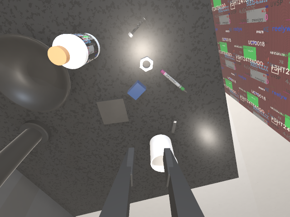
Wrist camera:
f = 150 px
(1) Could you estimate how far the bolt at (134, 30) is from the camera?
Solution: Roughly 0.342 metres.
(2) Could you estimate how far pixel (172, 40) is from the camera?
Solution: Roughly 0.361 metres.
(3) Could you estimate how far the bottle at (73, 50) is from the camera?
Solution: Roughly 0.260 metres.
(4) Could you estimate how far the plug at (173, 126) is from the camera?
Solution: Roughly 0.475 metres.
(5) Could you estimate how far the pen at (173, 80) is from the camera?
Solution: Roughly 0.400 metres.
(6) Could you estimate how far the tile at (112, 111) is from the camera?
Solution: Roughly 0.447 metres.
